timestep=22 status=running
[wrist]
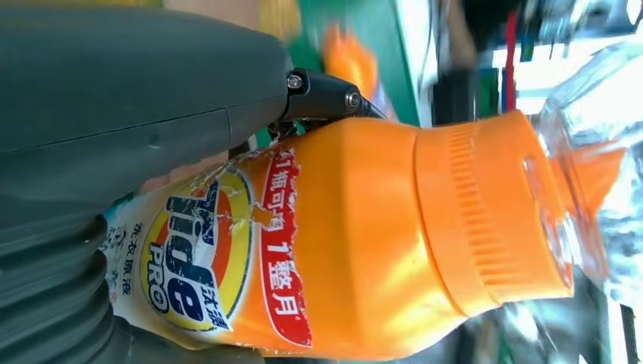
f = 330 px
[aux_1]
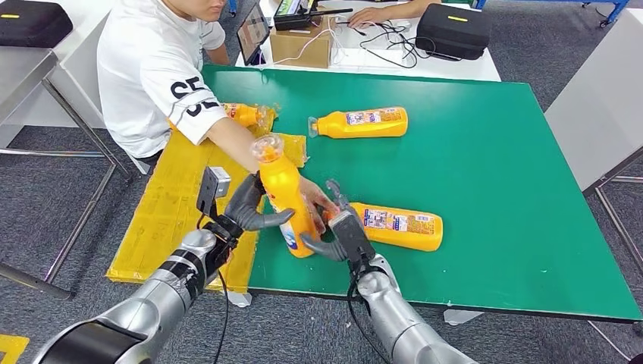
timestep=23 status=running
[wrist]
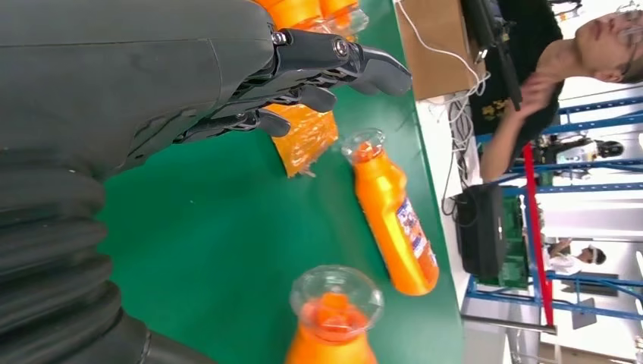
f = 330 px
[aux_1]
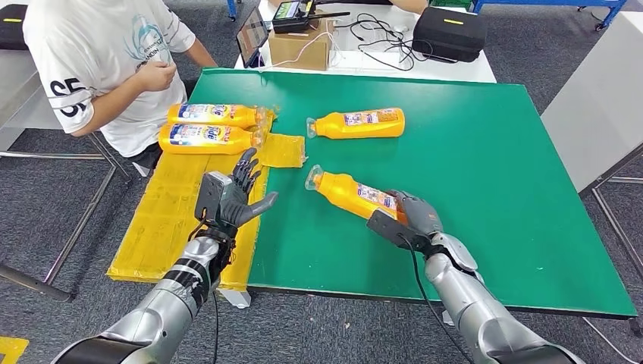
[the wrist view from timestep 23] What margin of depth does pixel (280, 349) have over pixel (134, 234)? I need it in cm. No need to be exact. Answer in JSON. {"value_cm": 11}
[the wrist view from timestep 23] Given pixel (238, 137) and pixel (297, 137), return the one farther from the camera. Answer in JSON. {"value": "pixel (297, 137)"}
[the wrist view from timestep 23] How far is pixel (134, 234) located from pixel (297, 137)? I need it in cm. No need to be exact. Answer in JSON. {"value_cm": 21}
